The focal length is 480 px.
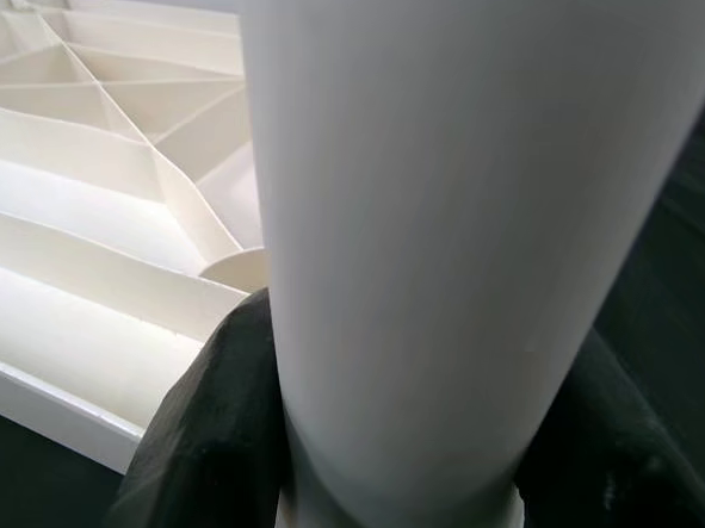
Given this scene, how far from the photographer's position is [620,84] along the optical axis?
4.3 centimetres

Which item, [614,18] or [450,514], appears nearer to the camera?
[614,18]

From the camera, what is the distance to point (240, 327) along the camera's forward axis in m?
0.066

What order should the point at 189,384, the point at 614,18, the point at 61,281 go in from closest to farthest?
the point at 614,18 → the point at 189,384 → the point at 61,281

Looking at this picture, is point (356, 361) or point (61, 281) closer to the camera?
point (356, 361)

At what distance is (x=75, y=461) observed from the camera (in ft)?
0.485

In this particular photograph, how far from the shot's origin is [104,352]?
6.91 inches

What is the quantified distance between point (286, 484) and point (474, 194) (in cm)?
4.7

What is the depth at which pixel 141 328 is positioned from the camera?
18.3 cm

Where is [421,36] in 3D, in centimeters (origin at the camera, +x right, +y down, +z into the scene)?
(0.6, -2.0, 4.2)

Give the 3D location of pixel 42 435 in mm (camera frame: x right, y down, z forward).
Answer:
(-98, 54, 153)

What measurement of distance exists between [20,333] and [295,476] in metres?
0.165

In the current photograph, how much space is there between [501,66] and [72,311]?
0.194 m

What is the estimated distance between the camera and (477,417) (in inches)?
2.09

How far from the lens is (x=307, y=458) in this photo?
0.062 metres

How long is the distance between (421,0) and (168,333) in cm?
16.6

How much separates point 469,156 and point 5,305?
208 mm

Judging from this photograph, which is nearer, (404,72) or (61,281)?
(404,72)

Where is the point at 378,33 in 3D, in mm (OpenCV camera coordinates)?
(2, -21, 42)

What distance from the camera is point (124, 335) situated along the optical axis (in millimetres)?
181

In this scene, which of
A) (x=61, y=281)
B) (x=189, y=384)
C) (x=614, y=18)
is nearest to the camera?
(x=614, y=18)

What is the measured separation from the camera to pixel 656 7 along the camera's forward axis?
0.039m
